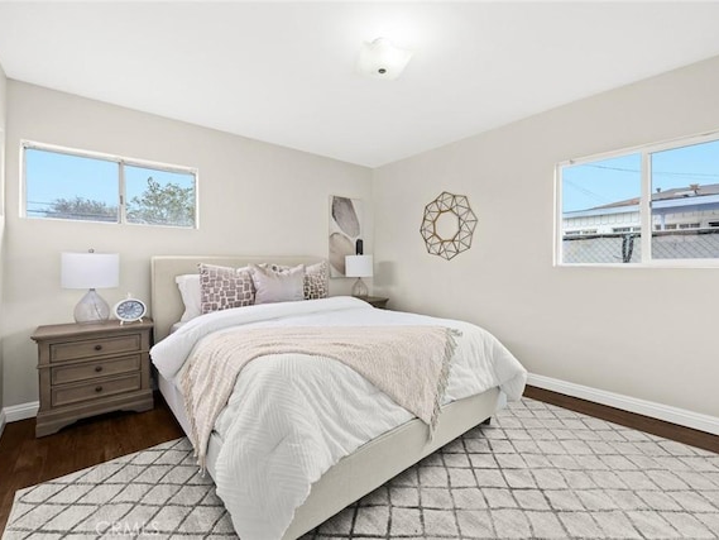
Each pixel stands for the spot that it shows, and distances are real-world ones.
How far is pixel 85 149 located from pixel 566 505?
390 cm

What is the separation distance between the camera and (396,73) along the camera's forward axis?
221cm

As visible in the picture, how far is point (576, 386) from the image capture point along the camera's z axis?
2.82 metres

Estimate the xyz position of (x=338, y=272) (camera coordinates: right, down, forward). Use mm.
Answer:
(-261, 31, 4351)

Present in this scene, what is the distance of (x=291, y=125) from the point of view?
3.33 m

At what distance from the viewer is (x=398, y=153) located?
13.6ft

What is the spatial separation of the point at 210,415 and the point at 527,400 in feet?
7.89

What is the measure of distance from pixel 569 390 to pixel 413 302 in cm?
183

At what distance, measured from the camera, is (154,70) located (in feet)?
7.84

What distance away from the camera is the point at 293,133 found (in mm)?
3511

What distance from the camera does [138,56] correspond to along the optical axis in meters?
2.23

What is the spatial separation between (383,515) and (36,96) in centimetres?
356

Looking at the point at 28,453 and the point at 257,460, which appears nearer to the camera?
the point at 257,460

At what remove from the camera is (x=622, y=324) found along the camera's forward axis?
8.45 feet

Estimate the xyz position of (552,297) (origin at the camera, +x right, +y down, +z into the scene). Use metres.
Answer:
(1.69, 0.24, 2.97)

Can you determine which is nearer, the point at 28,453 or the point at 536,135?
the point at 28,453

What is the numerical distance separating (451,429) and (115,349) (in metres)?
2.36

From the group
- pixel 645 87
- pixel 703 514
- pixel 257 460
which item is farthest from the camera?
pixel 645 87

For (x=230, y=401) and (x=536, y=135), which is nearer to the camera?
(x=230, y=401)

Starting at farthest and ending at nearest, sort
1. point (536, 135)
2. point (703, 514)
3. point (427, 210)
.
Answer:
point (427, 210), point (536, 135), point (703, 514)

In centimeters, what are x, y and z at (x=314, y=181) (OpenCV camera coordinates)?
(-53, -105, 415)

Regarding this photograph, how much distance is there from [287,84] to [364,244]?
238 cm

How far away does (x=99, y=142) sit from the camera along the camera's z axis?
9.32ft
